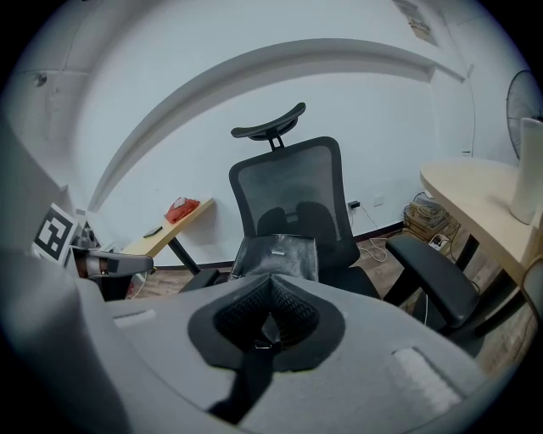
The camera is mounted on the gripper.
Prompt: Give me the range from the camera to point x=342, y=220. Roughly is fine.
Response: Approximately 44 centimetres

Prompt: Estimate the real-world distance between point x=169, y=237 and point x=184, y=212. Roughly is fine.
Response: Approximately 21 centimetres

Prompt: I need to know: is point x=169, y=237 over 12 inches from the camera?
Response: Yep

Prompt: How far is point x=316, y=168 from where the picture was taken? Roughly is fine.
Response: Approximately 50 centimetres

